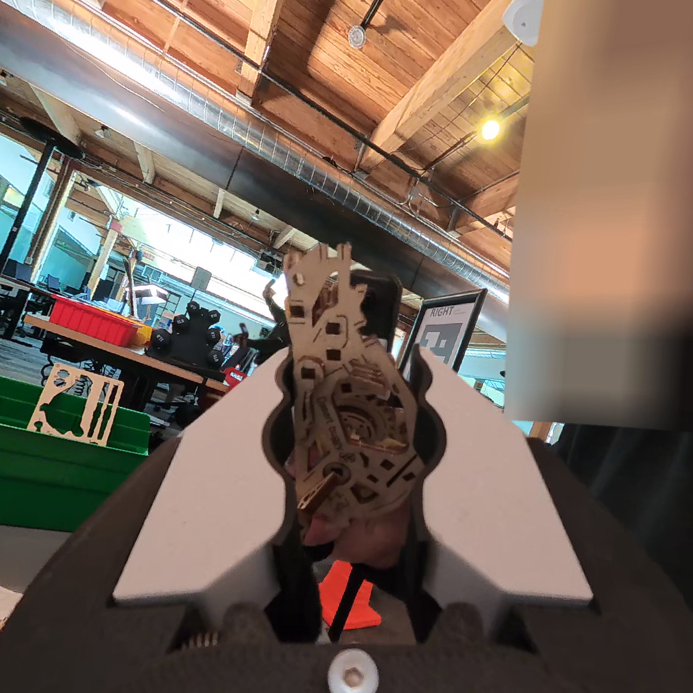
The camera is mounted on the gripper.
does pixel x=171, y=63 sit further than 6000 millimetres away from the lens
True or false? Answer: false
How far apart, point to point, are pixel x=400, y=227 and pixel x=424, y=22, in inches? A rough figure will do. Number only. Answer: 64
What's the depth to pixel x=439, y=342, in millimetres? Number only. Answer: 916
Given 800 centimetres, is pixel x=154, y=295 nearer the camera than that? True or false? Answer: true
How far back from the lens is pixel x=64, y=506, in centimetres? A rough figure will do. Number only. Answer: 42
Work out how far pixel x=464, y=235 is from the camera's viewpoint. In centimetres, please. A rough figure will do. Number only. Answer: 497
